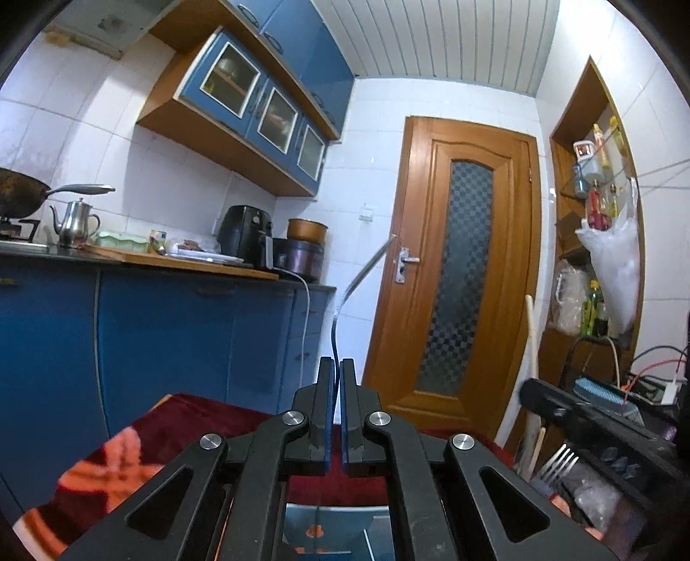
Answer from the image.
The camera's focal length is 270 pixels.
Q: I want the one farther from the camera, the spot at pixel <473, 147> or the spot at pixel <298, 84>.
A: the spot at pixel <473, 147>
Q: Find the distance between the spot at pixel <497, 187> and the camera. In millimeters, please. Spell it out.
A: one thousand one hundred ninety-nine millimetres
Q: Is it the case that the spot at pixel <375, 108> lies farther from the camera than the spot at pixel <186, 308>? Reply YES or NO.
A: YES
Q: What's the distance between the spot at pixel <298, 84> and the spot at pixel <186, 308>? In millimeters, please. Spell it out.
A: one thousand one hundred twenty-nine millimetres
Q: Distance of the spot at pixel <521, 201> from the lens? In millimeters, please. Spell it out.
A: one thousand one hundred sixty-one millimetres
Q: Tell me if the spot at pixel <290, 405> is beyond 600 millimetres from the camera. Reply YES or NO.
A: YES
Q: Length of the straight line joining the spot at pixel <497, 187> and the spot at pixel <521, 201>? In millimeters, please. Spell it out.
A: one hundred sixty-two millimetres
